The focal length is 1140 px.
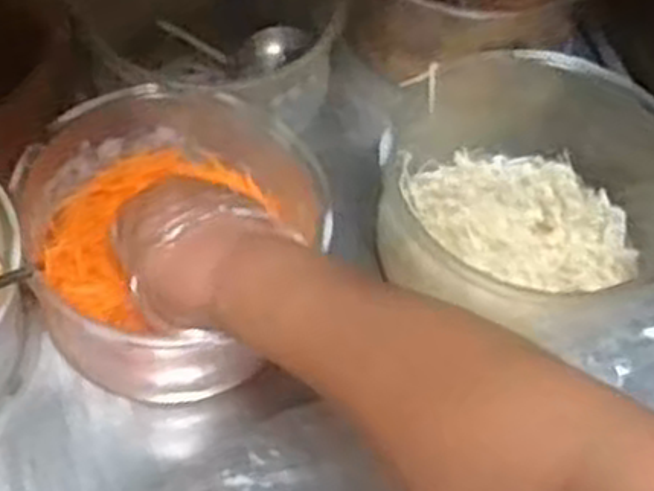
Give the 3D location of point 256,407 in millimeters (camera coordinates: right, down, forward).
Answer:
(-41, 93, 651)

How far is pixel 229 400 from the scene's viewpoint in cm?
65.4

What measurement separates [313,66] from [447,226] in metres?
0.14

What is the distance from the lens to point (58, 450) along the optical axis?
65.0cm

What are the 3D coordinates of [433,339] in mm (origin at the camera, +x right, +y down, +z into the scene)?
(39, 35, 437)

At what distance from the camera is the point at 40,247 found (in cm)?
67.6

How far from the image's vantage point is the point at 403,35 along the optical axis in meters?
0.79

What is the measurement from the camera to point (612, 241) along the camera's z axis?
2.386 feet

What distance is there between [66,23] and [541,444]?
0.44 meters

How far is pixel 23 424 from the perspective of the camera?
65.5cm

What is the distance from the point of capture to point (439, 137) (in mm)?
803

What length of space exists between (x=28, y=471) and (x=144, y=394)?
81 millimetres

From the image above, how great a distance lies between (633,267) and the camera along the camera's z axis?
2.405 feet

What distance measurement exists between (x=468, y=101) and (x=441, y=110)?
1.9cm

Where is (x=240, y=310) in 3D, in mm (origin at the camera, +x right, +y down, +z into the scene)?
(-40, 30, 518)

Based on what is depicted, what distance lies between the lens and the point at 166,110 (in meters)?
0.70
